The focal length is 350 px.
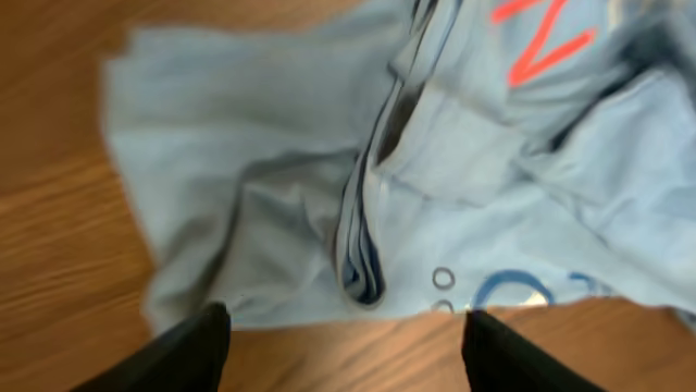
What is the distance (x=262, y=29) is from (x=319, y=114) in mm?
53

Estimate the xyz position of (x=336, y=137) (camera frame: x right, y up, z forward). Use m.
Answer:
(-0.007, 0.034, 0.201)

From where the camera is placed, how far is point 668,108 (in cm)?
18.2

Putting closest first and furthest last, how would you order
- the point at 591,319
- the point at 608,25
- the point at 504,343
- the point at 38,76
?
the point at 504,343, the point at 38,76, the point at 608,25, the point at 591,319

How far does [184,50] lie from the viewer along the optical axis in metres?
0.184

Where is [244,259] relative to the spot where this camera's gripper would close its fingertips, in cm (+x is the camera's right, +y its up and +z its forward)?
(-5.5, 0.0, 9.3)

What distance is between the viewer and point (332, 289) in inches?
8.44

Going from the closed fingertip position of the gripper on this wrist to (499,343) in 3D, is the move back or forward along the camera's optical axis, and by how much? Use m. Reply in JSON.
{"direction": "back", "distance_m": 0.021}

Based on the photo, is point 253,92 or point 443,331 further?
point 443,331

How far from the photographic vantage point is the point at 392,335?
0.761 ft

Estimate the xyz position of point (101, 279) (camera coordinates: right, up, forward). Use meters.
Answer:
(-0.144, -0.048, 0.204)

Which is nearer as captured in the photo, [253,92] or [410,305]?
[253,92]

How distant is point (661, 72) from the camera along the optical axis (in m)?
0.181

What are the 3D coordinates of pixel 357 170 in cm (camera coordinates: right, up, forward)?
(0.5, 1.5, 19.8)

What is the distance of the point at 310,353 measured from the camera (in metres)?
0.229

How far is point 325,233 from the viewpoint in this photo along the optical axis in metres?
0.200

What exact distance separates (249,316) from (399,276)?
0.092 m

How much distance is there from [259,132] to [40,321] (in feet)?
0.561

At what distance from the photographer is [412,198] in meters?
0.210

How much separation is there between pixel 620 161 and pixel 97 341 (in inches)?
12.67

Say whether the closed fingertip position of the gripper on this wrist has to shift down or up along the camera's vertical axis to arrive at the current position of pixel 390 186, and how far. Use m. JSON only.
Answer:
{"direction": "up", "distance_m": 0.040}

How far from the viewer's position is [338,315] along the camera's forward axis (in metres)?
0.222

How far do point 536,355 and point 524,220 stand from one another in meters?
0.163

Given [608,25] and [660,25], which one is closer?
[660,25]

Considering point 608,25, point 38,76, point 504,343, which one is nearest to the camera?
point 504,343

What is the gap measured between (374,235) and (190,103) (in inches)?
4.82

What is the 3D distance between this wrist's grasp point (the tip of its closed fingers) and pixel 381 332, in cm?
14.8
